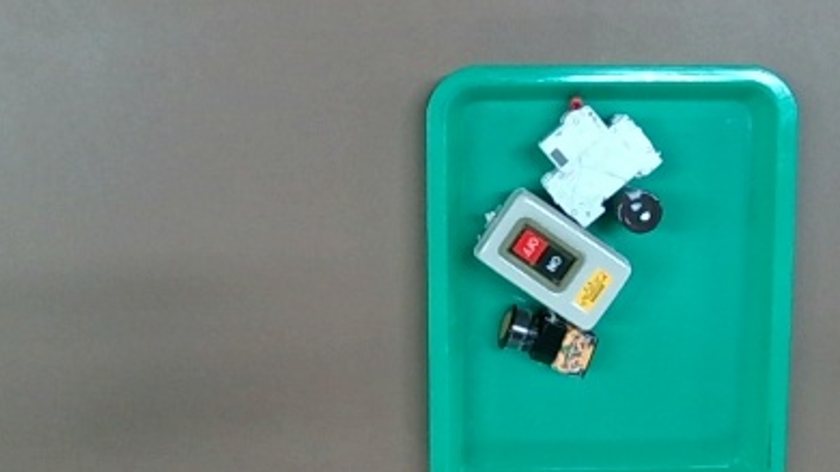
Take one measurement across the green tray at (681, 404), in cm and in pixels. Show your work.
Physical size ≈ 26.0 cm
Opposite edges: (429, 292), (789, 292)
Size in pixels = 789 - 429 = 360 px
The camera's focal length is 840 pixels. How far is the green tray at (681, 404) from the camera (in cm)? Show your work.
Depth = focal length × physical size / size in pixels = 840 × 26.0 / 360 = 60.7 cm
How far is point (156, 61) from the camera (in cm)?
60.5
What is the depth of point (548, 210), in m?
0.57
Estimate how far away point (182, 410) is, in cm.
63.1
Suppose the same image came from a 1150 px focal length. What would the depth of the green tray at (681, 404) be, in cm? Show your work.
Depth = focal length × physical size / size in pixels = 1150 × 26.0 / 360 = 83.1 cm
